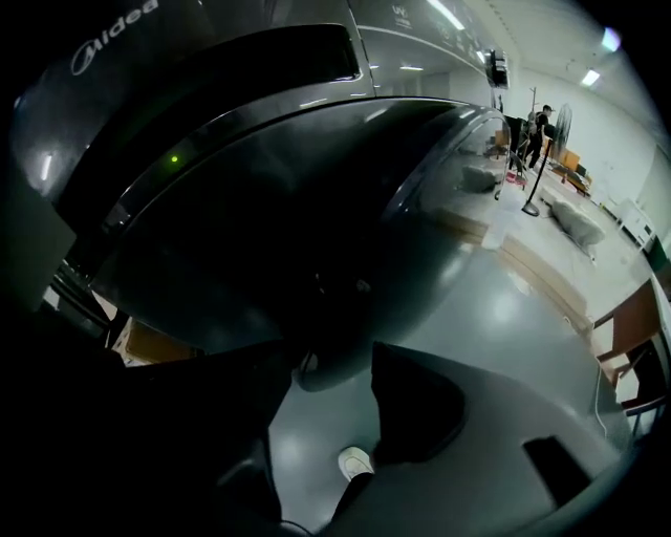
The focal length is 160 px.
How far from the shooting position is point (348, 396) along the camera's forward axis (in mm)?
496

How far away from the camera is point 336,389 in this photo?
1.702ft

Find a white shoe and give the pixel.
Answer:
(354, 462)

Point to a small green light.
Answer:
(173, 159)

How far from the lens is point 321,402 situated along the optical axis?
0.501 metres
